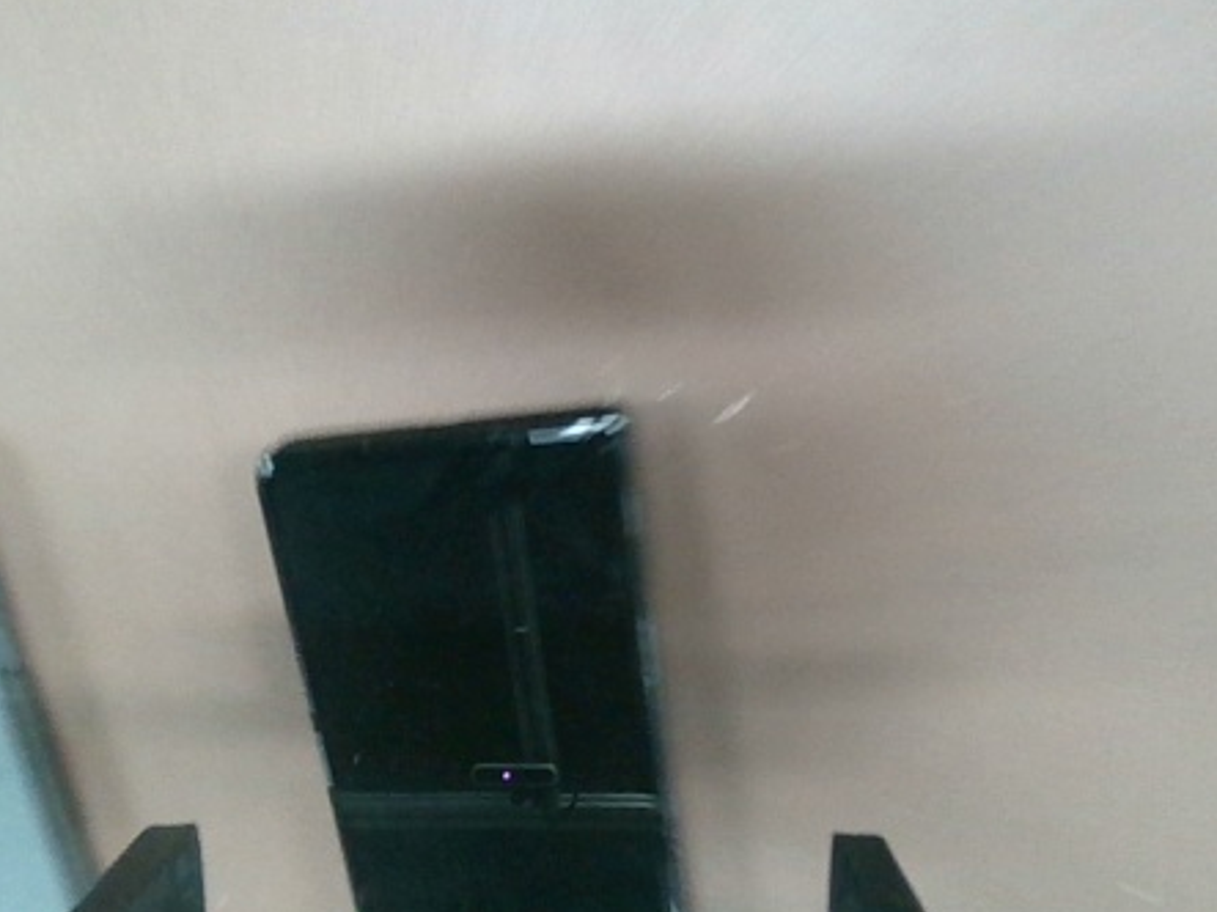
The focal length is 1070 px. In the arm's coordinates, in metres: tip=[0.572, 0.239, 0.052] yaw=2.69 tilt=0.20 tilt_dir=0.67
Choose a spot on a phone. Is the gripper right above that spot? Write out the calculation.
Phone: at (493, 743)
Spot straight below the gripper: (560, 706)
Error right in the image ≈ -0.014 m
Error up in the image ≈ -0.009 m
Image right, in the arm's axes = (cos(yaw), sin(yaw)) = (cos(2.69), sin(2.69)) = (-0.900, 0.436)
Image up, in the arm's axes = (-sin(yaw), cos(yaw)) = (-0.436, -0.900)
Move = error right × image right + error up × image up = -0.014 × (-0.900, 0.436) + (-0.009) × (-0.436, -0.900) = (0.017, 0.002) m
Goal = tip + move = (0.572, 0.239) + (0.017, 0.002) = (0.589, 0.241) m
Distance to move = √(0.017² + 0.002²) = 0.017 m
Lined up (within 0.02 m)? 0.017 < 0.02, so yes
